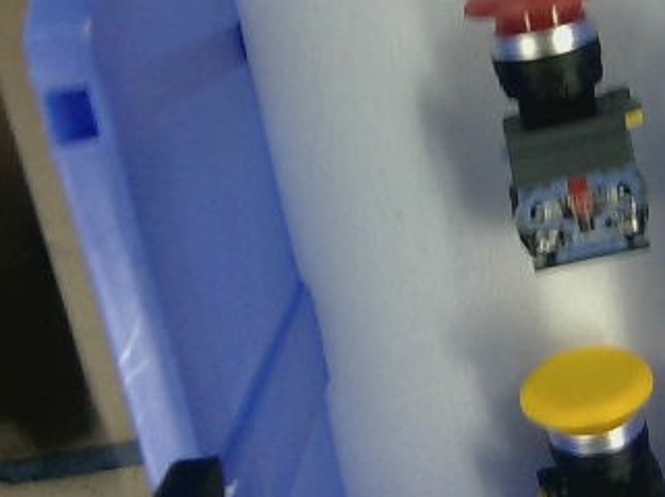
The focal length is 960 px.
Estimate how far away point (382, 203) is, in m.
0.29
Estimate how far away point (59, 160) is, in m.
0.18
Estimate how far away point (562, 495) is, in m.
0.28
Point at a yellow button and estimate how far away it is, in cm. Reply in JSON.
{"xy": [587, 390], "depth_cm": 27.9}
